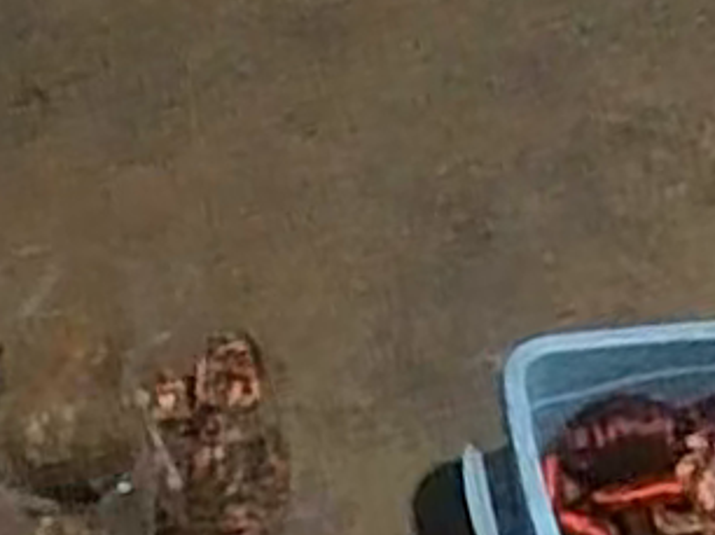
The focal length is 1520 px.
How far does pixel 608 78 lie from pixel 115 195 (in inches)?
16.72

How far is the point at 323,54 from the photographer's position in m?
1.367

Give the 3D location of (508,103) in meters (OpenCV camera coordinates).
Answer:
(0.128, -0.139, 1.293)

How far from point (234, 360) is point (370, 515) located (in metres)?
0.144

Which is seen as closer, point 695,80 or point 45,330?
point 45,330

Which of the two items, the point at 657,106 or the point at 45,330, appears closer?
the point at 45,330

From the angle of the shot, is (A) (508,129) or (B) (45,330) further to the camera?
(A) (508,129)

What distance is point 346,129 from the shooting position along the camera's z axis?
1296 millimetres

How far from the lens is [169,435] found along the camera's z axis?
944 millimetres

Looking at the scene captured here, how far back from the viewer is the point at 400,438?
108.0 centimetres

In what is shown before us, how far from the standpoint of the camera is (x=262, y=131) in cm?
129.9

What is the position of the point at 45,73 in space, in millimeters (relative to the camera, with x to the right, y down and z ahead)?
(-277, -172, 1355)

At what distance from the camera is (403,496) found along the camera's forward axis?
3.336 ft

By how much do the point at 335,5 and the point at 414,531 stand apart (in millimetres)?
591

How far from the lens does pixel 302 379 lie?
111.2 centimetres

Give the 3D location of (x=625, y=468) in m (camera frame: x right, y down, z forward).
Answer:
(0.160, 0.120, 0.911)

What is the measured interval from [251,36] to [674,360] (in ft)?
2.014

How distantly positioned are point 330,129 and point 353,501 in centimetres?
39.5

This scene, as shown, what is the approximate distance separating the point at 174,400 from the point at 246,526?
0.299 feet

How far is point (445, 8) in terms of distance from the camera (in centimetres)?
139.7

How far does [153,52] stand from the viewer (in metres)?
1.376
